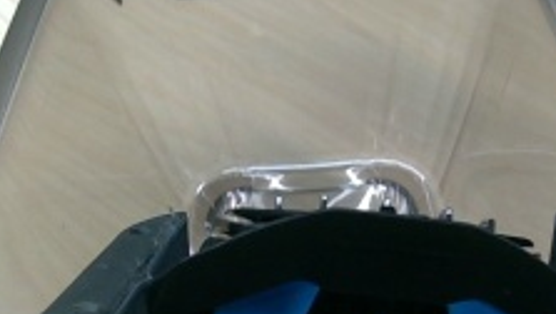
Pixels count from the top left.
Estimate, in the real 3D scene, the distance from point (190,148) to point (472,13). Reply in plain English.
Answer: distance from point (190,148) to point (472,13) is roughly 5.7 inches
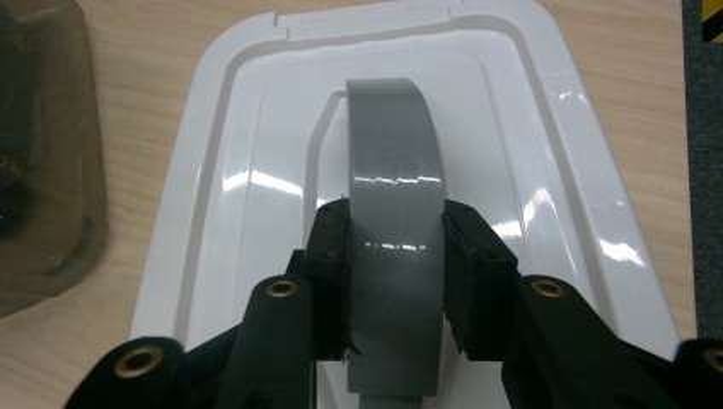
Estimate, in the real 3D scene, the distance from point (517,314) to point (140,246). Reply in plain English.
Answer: distance from point (517,314) to point (140,246) is roughly 6.7 inches
